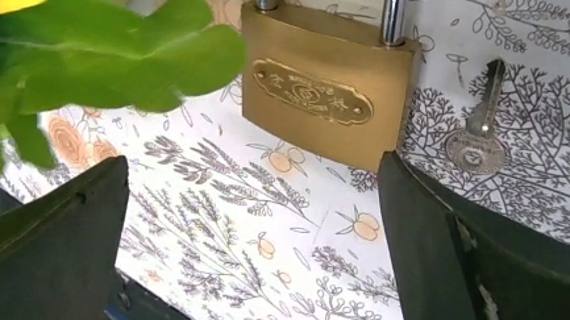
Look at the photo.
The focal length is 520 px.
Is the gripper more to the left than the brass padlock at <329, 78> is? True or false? true
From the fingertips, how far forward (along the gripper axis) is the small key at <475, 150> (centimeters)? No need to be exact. 2
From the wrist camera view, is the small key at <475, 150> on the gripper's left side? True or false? false
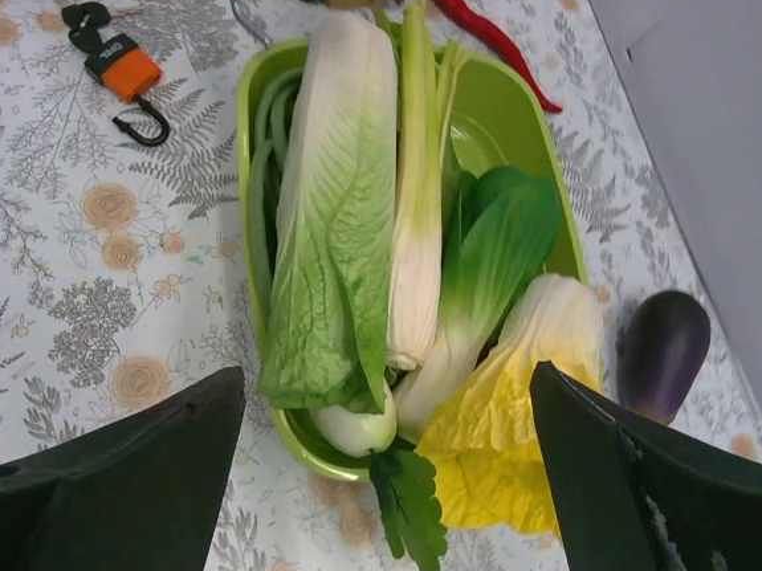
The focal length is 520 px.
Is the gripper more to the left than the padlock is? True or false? false
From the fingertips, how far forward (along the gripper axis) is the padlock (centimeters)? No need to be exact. 35
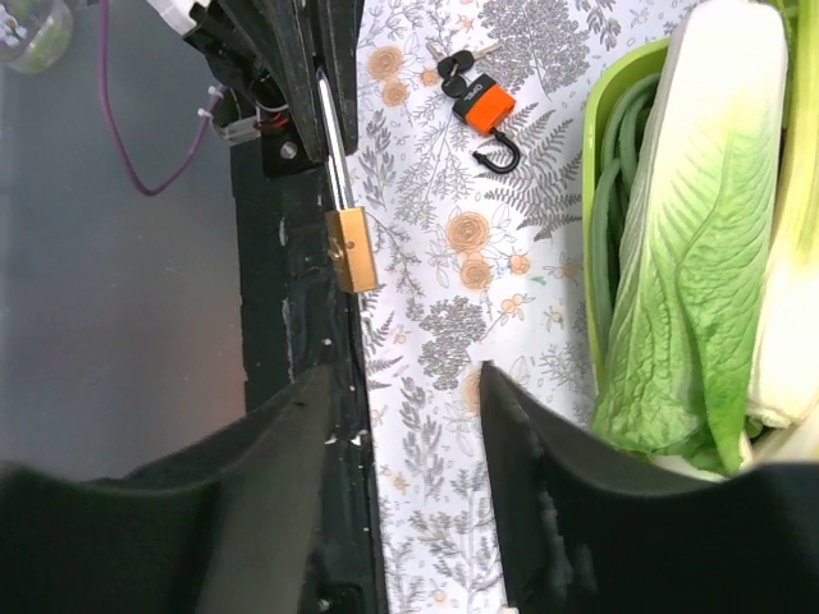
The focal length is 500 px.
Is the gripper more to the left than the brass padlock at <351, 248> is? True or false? false
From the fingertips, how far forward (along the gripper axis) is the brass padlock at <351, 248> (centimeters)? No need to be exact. 3
